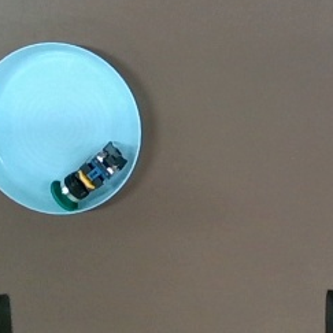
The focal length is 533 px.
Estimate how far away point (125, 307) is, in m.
0.596
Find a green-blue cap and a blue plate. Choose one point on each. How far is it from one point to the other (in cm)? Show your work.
Green-blue cap: at (88, 174), depth: about 54.1 cm
Blue plate: at (30, 101), depth: about 58.0 cm
Offset across the image: about 10.3 cm
Depth offset = 58.0 - 54.1 = 3.9 cm
Distance = sqrt(offset across the image^2 + depth offset^2) = sqrt(10.3^2 + 3.9^2) = 11.0 cm
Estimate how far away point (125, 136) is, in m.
0.569
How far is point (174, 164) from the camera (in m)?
0.571
